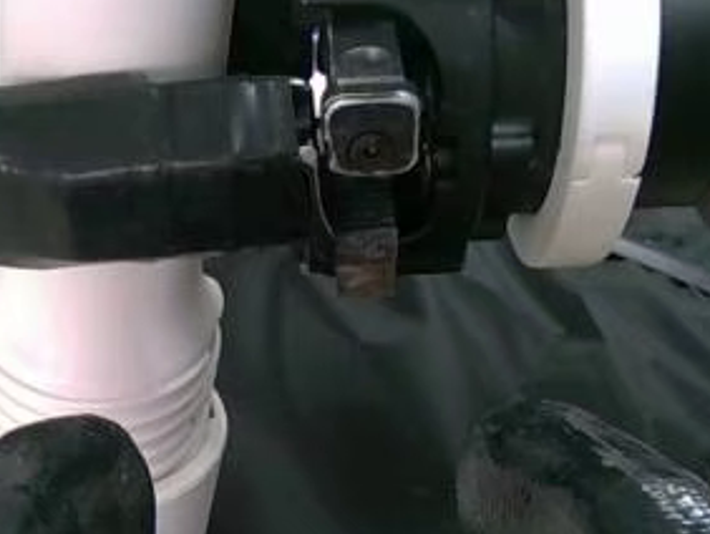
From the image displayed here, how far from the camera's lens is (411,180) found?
0.154 metres

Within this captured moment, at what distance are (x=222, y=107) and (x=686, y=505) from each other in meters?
0.085

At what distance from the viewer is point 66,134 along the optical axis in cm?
13.6

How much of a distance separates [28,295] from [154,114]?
5.0 centimetres

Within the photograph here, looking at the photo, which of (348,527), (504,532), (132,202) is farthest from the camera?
(348,527)

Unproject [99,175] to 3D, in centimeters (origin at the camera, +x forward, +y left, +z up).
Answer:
(13.4, 3.4, 1.2)

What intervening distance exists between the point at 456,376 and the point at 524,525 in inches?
8.98

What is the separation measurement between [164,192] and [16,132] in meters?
0.022

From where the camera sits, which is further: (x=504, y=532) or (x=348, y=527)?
(x=348, y=527)

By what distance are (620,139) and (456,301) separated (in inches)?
7.86

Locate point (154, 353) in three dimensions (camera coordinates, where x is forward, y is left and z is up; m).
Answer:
(0.178, 0.036, -0.015)

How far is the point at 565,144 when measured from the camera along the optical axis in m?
0.151

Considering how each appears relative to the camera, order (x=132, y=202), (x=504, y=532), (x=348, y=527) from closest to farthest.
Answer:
(x=504, y=532) < (x=132, y=202) < (x=348, y=527)

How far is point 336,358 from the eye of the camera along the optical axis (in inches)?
12.31

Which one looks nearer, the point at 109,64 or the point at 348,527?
the point at 109,64

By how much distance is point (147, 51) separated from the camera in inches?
5.91

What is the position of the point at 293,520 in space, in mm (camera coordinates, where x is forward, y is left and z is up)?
(253, 16, -64)

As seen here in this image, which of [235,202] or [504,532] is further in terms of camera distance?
[235,202]

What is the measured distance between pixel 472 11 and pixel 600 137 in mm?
24

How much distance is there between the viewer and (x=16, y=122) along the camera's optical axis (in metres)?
0.136

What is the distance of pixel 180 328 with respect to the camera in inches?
7.11

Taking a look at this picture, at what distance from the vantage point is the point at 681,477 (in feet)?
0.264

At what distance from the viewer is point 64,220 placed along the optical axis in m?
0.136
